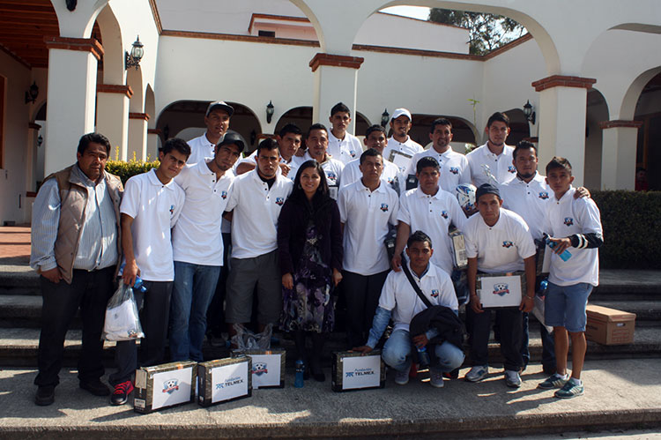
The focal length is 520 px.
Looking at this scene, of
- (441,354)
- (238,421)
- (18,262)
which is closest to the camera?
(238,421)

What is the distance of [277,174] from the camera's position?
13.4ft

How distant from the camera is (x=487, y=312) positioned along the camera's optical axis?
13.6 ft

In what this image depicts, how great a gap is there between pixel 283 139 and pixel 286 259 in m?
1.16

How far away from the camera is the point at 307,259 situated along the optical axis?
3.96m

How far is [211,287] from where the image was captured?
154 inches

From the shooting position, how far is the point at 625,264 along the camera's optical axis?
779cm

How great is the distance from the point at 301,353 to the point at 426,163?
1.80 m

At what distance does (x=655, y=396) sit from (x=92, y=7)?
7104mm

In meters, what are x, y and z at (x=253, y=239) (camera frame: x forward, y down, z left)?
(3.99, 0.15, 0.59)

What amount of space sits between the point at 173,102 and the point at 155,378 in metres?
11.4

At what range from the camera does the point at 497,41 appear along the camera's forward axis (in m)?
31.1

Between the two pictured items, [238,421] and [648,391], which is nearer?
[238,421]

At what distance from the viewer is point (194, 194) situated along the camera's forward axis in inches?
151

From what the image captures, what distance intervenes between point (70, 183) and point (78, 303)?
810 millimetres

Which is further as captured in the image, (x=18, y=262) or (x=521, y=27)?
(x=521, y=27)

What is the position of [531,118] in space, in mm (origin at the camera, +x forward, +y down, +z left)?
(13273, -2592, -5151)

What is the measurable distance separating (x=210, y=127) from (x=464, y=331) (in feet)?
8.84

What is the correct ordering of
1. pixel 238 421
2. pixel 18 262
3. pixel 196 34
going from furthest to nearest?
pixel 196 34, pixel 18 262, pixel 238 421

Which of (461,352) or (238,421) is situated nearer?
(238,421)

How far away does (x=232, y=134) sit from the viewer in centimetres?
387

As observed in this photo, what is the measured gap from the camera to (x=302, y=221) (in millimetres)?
3961

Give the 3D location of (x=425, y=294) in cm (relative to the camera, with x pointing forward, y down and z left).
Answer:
(400, 57, -73)
